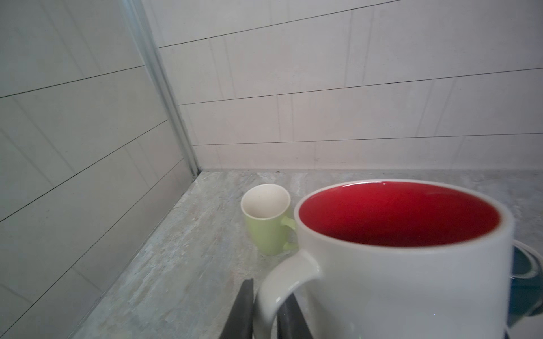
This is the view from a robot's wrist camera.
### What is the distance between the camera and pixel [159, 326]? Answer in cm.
I'd estimate 28.5 centimeters.

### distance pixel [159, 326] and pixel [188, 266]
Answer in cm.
Close to 9.1 centimeters.

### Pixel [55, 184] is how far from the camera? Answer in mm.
Close to 314 millimeters.

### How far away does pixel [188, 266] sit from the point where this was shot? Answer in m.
I'd say 0.356 meters.

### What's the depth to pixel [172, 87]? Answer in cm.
About 54.5 centimeters from the camera.

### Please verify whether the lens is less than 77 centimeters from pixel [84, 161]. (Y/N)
Y.

